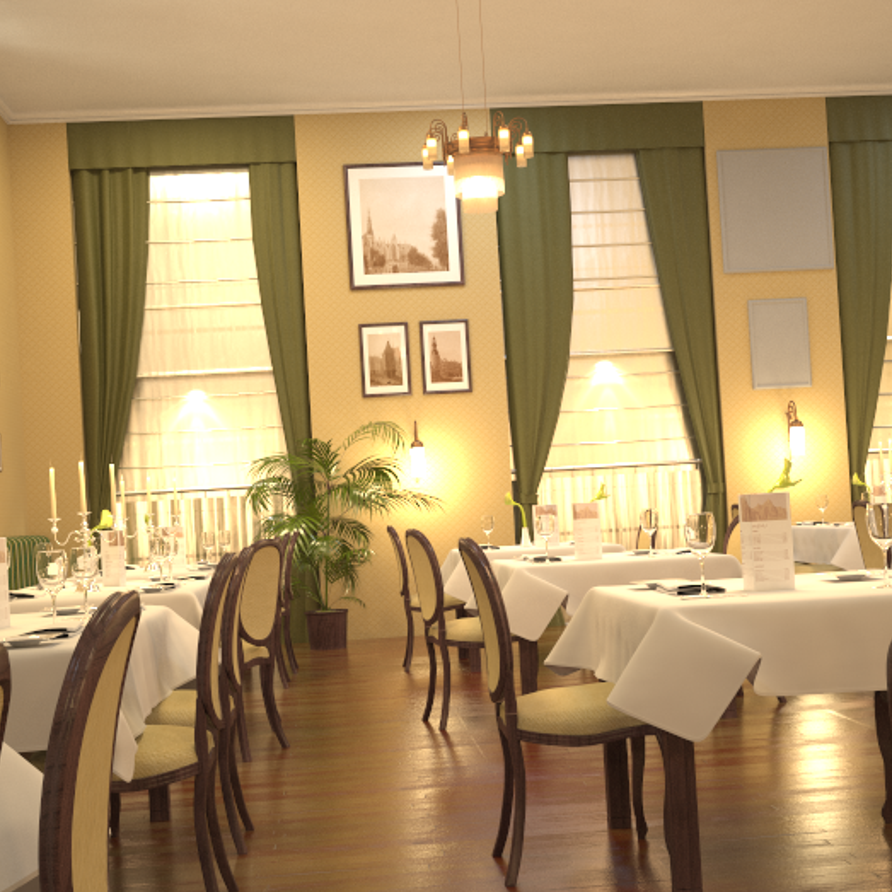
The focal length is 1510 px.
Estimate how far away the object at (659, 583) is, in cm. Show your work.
Edge pixels: (629, 584), (696, 584)
Actual span ≈ 20.6 cm
Span in pixels = 696 − 629 = 67 px
Depth = focal length × actual span ÷ span in pixels = 1510 × 20.6 ÷ 67 = 464.3 cm
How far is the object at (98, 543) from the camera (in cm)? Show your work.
Edge pixels: (106, 509), (99, 580)
Actual span ≈ 33.8 cm
Span in pixels = √((106 − 99)² + (580 − 509)²) = 71 px
Depth = focal length × actual span ÷ span in pixels = 1510 × 33.8 ÷ 71 = 718.8 cm
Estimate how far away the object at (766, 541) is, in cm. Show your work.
Edge pixels: (764, 492), (768, 591)
Actual span ≈ 27.8 cm
Span in pixels = √((768 − 764)² + (591 − 492)²) = 99 px
Depth = focal length × actual span ÷ span in pixels = 1510 × 27.8 ÷ 99 = 424.0 cm
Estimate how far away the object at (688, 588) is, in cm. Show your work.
Edge pixels: (658, 589), (726, 589)
Actual span ≈ 19.6 cm
Span in pixels = 726 − 658 = 68 px
Depth = focal length × actual span ÷ span in pixels = 1510 × 19.6 ÷ 68 = 435.2 cm
